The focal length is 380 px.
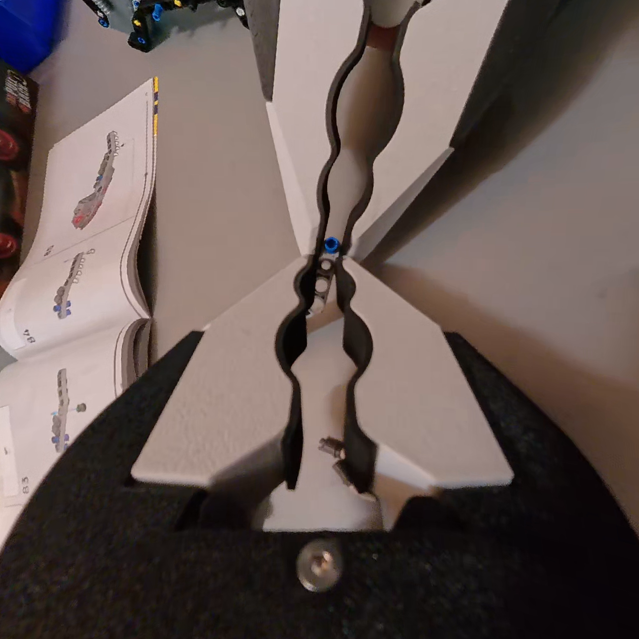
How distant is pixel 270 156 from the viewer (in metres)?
0.212

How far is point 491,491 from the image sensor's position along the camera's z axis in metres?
0.064

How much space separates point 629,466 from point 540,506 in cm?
8.0

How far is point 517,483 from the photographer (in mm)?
65

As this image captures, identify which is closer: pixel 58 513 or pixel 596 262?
pixel 58 513

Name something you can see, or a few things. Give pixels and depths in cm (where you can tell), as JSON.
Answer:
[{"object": "grey holed beam", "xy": [324, 282]}, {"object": "counter", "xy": [609, 190], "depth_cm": 13.2}, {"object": "open instruction booklet", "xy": [89, 239], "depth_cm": 25.7}]

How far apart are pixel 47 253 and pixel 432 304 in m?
0.277

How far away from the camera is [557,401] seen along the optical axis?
0.127 meters

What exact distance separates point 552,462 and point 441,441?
0.061ft

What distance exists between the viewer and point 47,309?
0.801ft

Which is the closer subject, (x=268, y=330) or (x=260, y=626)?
(x=260, y=626)

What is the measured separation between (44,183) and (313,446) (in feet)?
1.087

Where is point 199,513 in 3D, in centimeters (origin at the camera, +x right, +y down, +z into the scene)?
(-1.9, 3.0, 6.2)

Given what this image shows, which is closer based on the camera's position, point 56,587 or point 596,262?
point 56,587

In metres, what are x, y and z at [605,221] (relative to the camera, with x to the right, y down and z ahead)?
(0.100, -0.035, 0.131)

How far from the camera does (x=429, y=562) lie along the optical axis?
5.2cm

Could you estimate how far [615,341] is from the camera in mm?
123

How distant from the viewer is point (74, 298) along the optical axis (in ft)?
0.772
